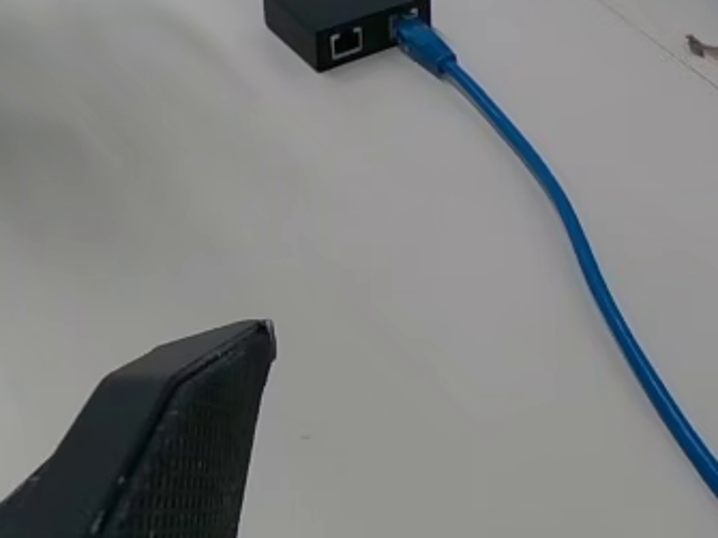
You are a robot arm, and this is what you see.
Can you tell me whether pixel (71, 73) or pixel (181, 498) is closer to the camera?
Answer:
Pixel (181, 498), I think.
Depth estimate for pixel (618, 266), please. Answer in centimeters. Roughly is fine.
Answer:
Roughly 26 centimetres.
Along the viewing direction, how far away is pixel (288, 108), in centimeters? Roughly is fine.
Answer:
Its depth is about 32 centimetres.
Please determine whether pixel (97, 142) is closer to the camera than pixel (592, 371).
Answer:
no
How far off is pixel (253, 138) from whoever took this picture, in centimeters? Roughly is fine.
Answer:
About 31 centimetres.
